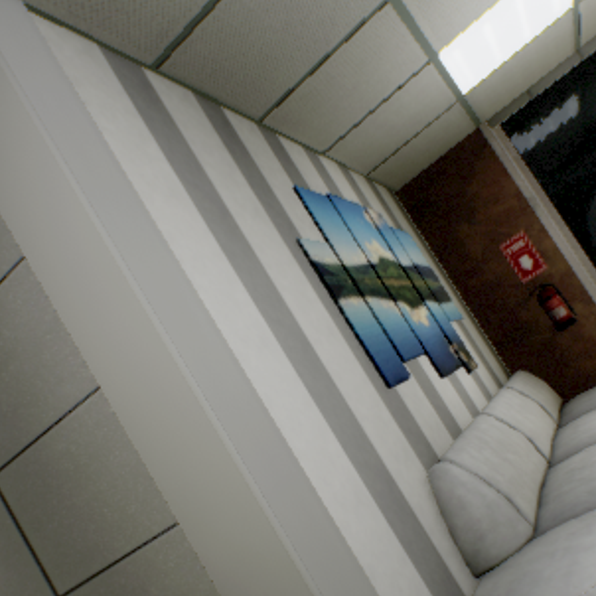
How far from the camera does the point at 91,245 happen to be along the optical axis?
192 centimetres

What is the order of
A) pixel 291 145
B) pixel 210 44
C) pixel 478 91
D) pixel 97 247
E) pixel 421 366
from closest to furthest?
pixel 97 247 → pixel 210 44 → pixel 421 366 → pixel 291 145 → pixel 478 91

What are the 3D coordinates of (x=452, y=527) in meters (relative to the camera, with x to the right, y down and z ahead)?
(0.68, 1.01, 2.61)

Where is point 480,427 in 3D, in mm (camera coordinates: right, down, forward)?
(1064, 767, 3564)

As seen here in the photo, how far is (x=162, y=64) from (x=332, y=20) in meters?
0.98

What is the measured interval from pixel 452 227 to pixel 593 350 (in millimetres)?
1793

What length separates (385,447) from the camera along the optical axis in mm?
2667

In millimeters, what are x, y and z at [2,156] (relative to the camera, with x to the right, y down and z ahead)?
(-902, -411, 2053)

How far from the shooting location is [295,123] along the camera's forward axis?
4237mm

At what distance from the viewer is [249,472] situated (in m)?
1.72

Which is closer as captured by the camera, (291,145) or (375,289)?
(375,289)

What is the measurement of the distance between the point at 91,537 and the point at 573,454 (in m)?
2.94

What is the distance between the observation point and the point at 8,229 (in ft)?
6.87

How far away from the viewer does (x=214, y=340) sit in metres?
2.01

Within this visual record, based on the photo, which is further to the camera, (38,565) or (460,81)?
(460,81)

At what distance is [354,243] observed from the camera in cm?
413

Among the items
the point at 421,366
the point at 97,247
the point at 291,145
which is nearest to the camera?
the point at 97,247

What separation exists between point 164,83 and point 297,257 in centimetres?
100

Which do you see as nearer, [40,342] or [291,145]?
[40,342]

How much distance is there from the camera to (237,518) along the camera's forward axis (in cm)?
172

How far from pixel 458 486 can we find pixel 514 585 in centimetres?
56

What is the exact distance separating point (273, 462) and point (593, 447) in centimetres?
255

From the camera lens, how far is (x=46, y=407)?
6.74ft
